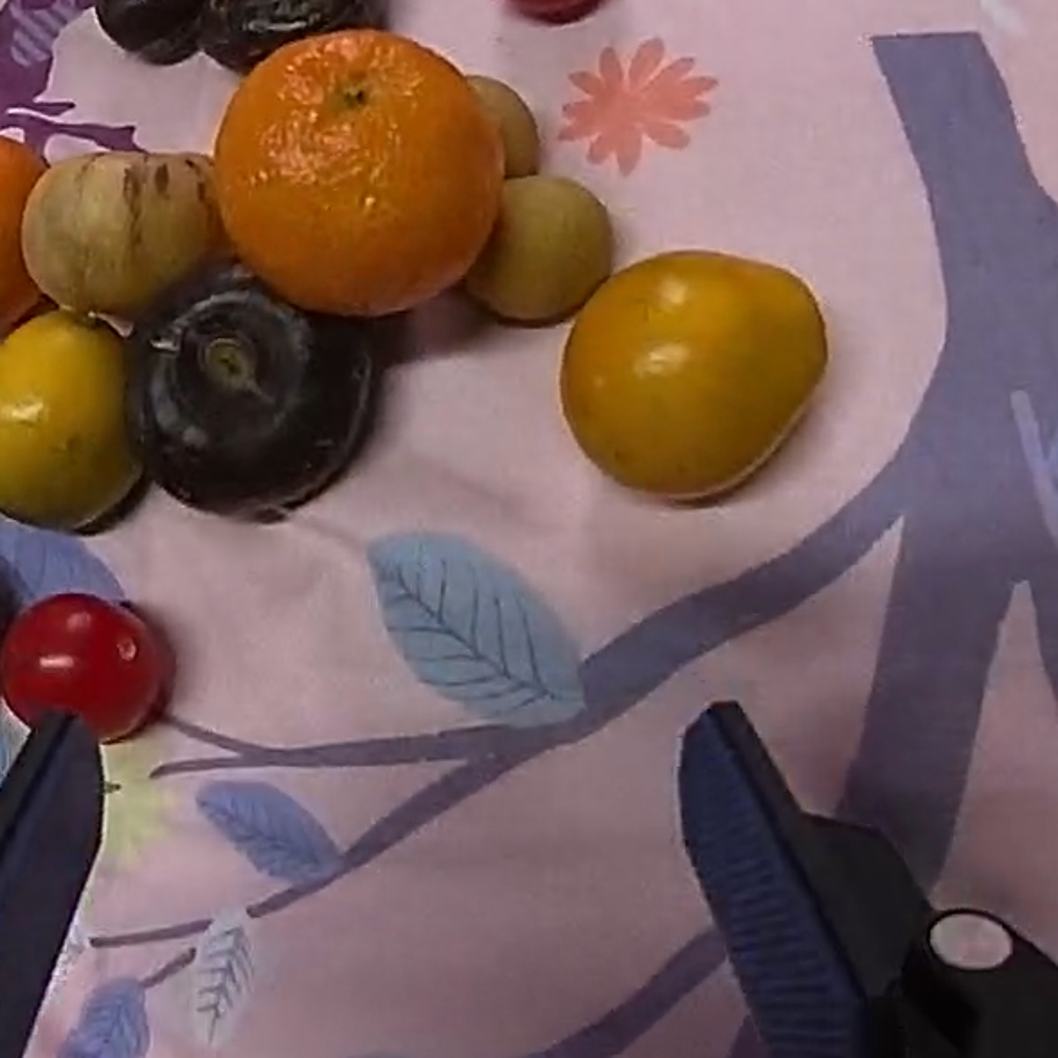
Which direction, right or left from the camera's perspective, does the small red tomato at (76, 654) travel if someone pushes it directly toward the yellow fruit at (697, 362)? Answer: right
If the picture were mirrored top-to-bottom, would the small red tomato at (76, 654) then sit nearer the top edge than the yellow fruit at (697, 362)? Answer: yes
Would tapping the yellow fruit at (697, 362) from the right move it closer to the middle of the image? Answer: yes
